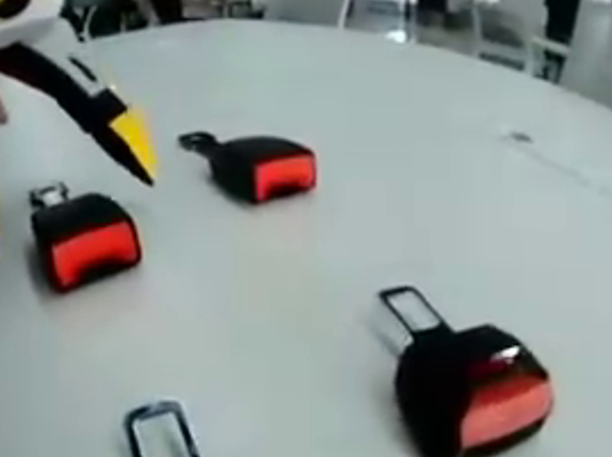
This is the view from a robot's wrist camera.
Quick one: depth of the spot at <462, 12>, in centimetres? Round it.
The spot at <462, 12> sits about 528 centimetres away.
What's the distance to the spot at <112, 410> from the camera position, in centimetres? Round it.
It's 16 centimetres away.
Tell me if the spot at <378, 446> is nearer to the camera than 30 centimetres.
Yes
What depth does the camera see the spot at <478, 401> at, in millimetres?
Depth: 139 millimetres.
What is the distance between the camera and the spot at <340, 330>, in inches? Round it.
That's 8 inches.
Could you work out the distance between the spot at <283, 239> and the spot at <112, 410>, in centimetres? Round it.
That's roughly 14 centimetres.
